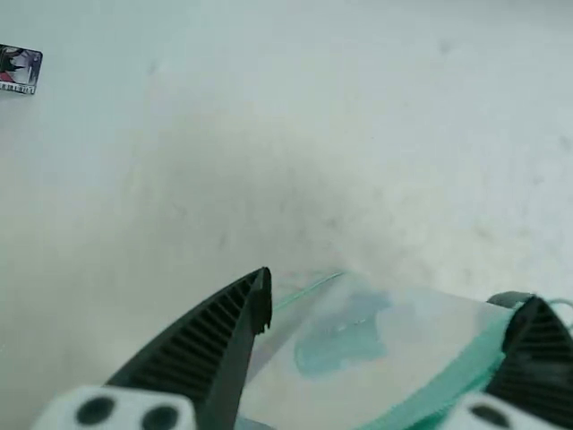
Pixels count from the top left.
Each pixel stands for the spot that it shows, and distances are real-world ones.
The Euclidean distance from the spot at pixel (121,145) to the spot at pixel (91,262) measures 4.2 in.
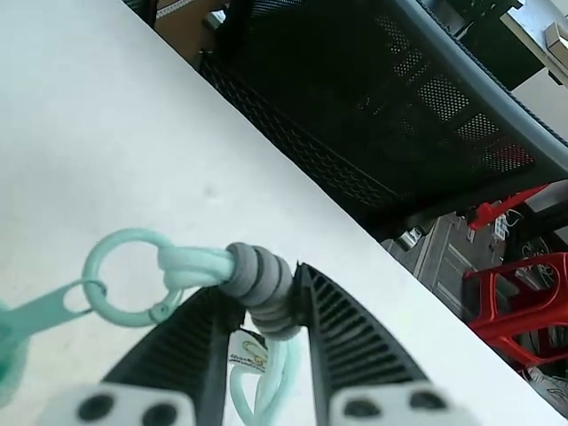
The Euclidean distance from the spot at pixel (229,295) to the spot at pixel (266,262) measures 0.6 in.
